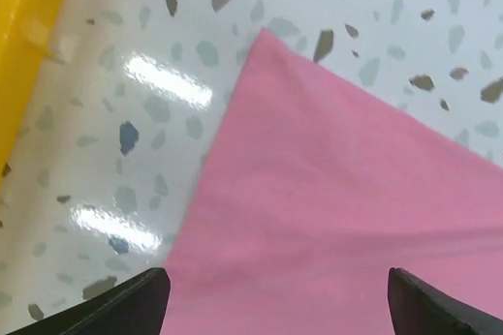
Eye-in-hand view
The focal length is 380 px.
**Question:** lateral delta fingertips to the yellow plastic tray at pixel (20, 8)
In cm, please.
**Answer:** Left: 12.8 centimetres

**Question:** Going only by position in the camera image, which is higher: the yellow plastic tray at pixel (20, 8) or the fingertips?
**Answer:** The yellow plastic tray at pixel (20, 8)

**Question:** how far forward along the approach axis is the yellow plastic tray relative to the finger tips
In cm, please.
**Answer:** 12.1 centimetres

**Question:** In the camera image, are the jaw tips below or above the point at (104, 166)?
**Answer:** Below

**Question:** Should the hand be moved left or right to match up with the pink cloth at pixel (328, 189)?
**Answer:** Right

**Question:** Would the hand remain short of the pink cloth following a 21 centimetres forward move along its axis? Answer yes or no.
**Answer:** No

